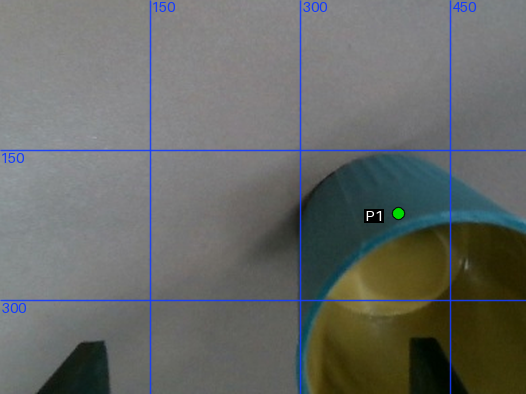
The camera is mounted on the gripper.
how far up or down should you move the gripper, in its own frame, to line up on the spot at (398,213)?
Up 1.9 inches.

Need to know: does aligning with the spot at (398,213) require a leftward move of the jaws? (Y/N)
N.

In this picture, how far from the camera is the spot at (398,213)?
5.4 inches.

